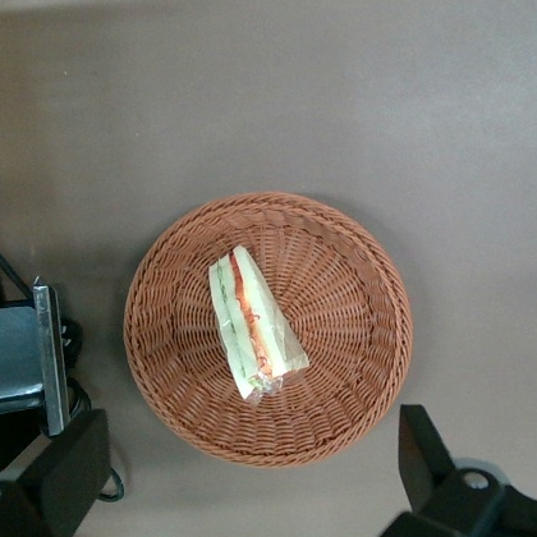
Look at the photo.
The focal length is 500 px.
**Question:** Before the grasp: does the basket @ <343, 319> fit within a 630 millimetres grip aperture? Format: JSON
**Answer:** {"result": true}

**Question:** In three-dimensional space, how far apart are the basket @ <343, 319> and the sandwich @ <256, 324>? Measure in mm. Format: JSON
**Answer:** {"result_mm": 118}

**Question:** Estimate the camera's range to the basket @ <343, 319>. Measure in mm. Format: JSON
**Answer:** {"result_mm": 544}

